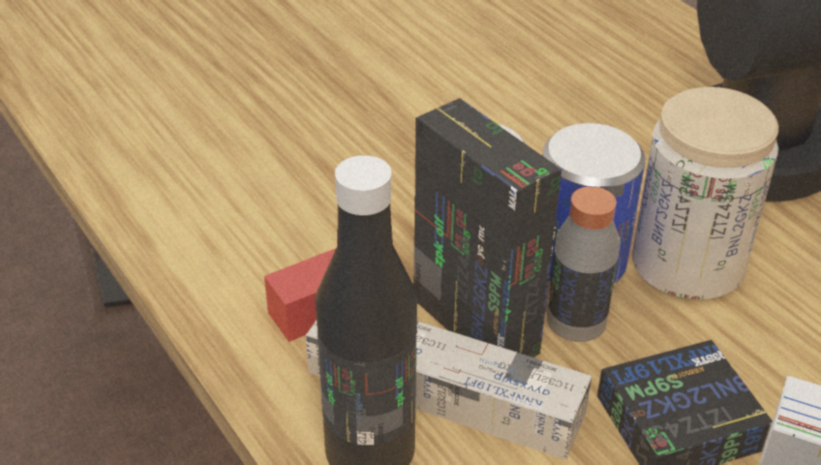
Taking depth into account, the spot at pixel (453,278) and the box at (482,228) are 7.0 cm apart.
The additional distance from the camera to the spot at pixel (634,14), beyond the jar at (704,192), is 39.3 cm.
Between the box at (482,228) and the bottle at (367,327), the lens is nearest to the bottle.
